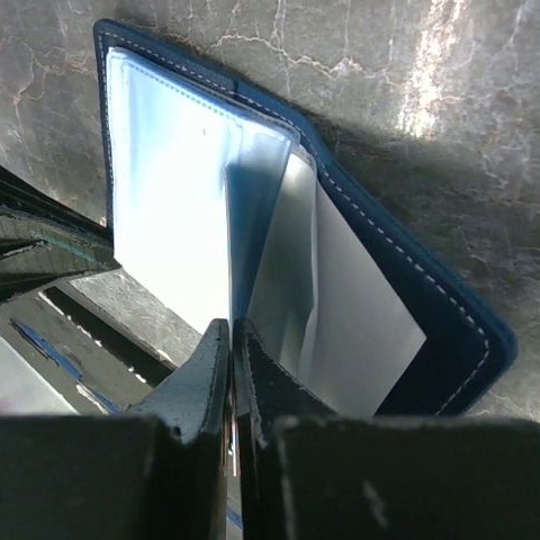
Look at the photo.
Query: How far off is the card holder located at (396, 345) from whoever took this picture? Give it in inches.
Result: Approximately 5.2in
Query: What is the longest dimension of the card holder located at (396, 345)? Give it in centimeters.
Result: Approximately 15.9cm
